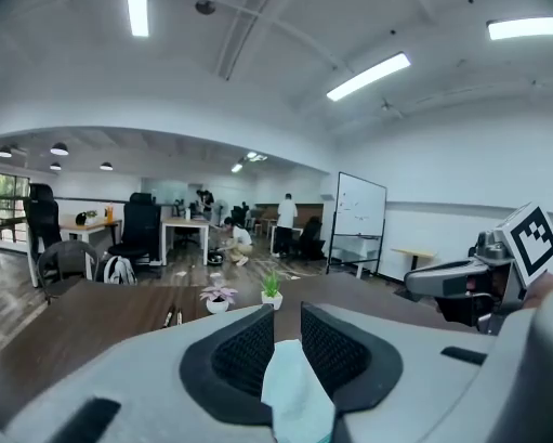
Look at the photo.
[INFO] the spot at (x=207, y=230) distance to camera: 2.69 meters
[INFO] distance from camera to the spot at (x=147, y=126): 1.94 meters
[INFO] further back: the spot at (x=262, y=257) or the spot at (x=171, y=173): The spot at (x=171, y=173)
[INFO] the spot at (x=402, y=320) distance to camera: 0.39 meters
